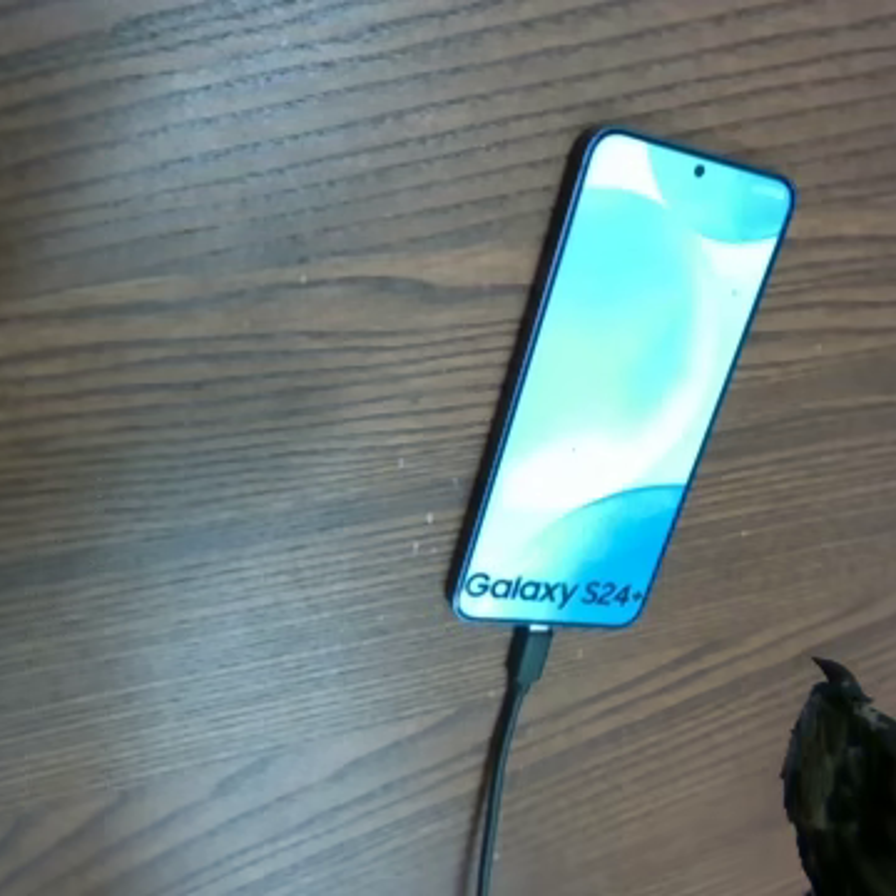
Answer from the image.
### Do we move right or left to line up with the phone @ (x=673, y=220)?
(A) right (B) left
(A) right

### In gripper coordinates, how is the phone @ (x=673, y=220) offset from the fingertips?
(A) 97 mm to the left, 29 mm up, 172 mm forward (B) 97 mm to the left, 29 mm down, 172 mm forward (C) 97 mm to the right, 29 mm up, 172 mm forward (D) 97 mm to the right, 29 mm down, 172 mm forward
(C) 97 mm to the right, 29 mm up, 172 mm forward

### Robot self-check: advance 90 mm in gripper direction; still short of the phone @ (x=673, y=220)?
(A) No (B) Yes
(B) Yes

